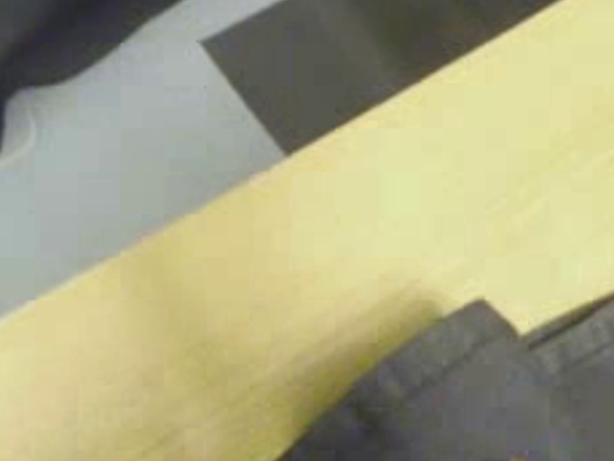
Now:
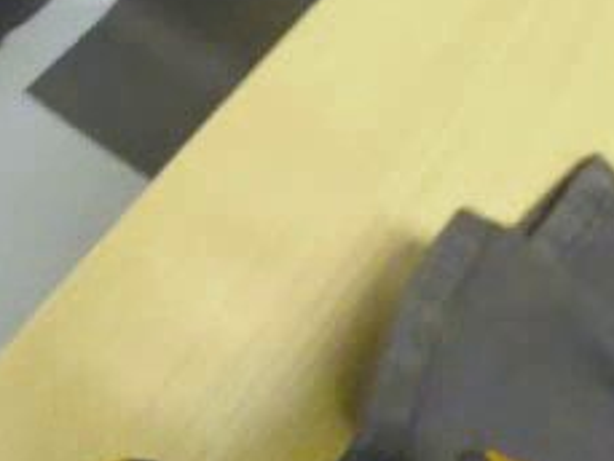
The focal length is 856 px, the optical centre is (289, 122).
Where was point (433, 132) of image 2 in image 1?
[497, 218]
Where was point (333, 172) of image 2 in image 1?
[376, 234]
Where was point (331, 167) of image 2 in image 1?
[375, 228]
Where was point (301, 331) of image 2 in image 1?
[283, 368]
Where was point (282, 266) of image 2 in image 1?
[291, 305]
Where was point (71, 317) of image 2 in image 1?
[84, 293]
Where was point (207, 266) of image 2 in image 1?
[223, 285]
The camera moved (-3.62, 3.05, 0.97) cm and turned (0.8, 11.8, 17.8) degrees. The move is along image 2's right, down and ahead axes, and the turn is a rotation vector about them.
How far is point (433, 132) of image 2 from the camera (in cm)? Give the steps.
Same point in image 1: (497, 218)
Lens distortion: too large to triangulate
Depth ≈ 34.3 cm
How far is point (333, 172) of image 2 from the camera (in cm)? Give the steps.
Same point in image 1: (376, 234)
Lens distortion: too large to triangulate
Depth ≈ 32.6 cm
